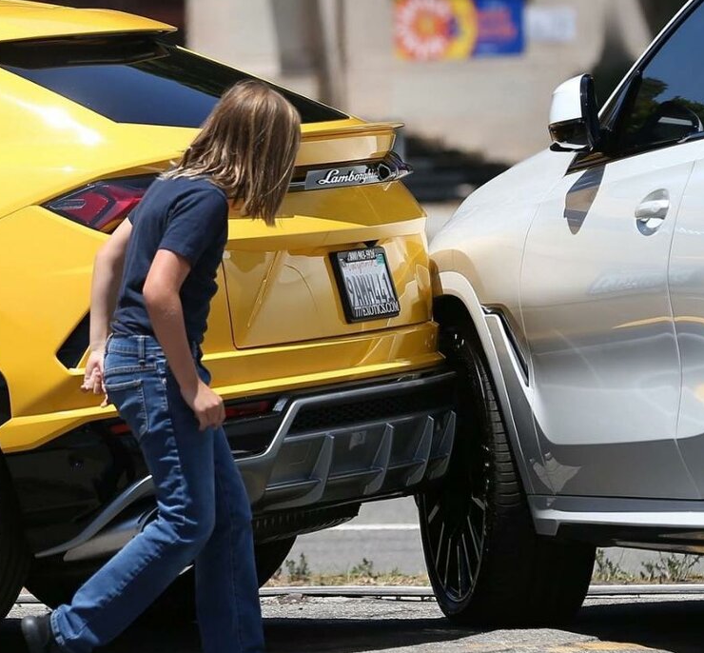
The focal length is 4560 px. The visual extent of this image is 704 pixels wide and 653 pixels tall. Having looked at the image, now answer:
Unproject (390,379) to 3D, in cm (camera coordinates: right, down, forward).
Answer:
(10, 14, 1194)

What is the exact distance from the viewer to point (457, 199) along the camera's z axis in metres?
49.9

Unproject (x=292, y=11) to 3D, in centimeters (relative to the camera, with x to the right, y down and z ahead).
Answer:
(-70, -369, 5352)

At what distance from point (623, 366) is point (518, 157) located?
42.0 metres

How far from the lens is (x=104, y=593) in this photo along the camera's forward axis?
10328 mm

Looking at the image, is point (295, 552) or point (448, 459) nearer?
point (448, 459)

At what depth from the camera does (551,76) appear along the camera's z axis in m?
53.4

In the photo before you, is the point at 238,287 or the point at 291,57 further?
the point at 291,57

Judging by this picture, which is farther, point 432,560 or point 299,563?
point 299,563

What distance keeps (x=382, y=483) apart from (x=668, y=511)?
0.82 metres

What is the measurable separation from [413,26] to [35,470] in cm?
4324

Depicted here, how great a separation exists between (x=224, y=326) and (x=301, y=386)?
310 mm

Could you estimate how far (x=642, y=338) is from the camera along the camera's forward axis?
1134 cm

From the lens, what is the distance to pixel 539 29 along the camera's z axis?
175 ft

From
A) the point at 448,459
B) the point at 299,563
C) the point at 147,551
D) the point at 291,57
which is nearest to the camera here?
the point at 147,551

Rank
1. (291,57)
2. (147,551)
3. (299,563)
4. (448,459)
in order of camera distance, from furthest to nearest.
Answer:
(291,57)
(299,563)
(448,459)
(147,551)

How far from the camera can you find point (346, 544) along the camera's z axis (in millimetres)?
18693

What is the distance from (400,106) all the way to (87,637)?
143ft

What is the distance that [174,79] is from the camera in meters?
12.2

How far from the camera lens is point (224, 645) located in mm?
10663

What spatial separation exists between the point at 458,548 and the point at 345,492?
5.98ft

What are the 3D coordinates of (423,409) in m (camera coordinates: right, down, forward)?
(0.19, 0.22, 12.14)

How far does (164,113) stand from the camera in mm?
11687
